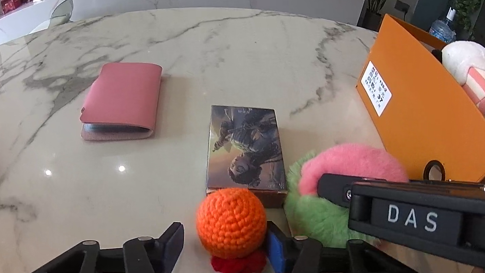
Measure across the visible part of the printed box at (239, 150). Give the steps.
True size: about 5.5 cm
Opposite edges: (208, 148), (282, 153)
Apparent size = sqrt((282 - 208)^2 + (153 - 148)^2) = 74 px
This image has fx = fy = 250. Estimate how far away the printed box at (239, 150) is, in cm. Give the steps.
Distance from the camera = focal length * true size / apparent size = 250 * 5.5 / 74 = 18.6 cm
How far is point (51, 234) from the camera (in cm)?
15.6
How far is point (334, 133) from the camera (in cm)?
23.8
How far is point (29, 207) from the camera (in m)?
0.17
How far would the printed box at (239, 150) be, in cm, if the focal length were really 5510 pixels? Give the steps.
Distance from the camera = focal length * true size / apparent size = 5510 * 5.5 / 74 = 409.5 cm
